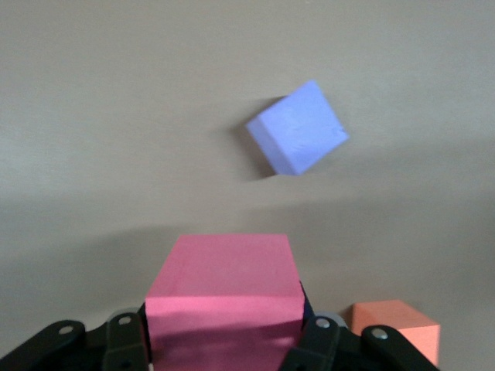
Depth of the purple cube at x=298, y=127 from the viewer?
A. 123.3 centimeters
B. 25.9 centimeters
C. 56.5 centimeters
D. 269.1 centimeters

B

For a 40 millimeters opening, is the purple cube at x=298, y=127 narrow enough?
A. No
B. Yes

A

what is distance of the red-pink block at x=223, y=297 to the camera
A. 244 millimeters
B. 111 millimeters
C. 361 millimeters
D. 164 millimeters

B

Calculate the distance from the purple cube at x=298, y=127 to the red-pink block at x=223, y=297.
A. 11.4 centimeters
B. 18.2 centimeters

B

